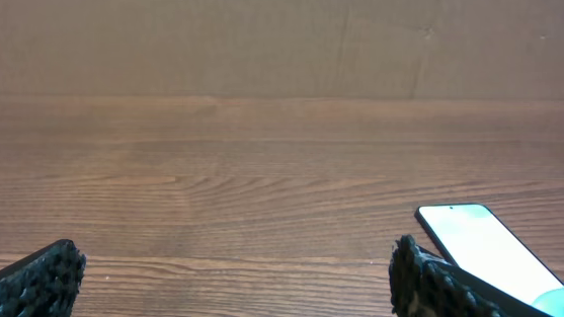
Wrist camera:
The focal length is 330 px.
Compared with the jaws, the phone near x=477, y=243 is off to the right.
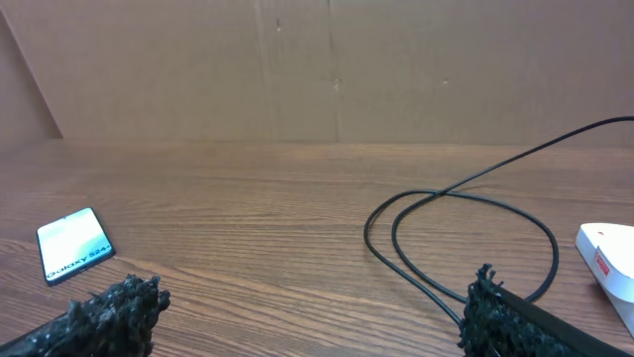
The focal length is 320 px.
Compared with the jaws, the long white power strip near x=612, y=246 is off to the right.
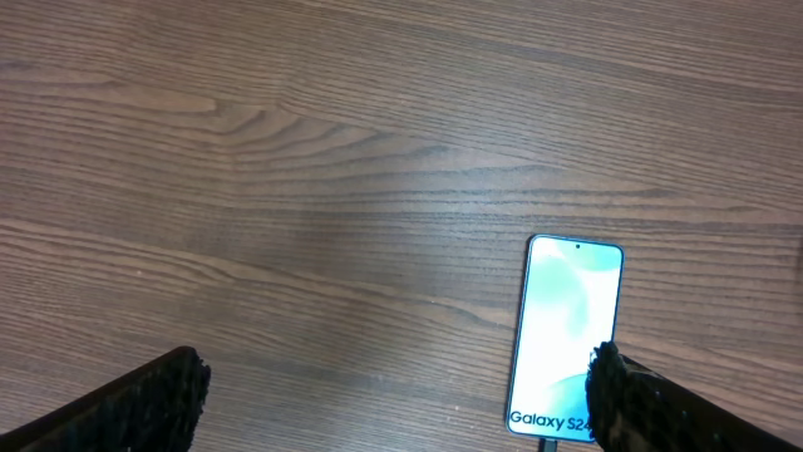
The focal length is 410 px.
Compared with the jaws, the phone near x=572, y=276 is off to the right.
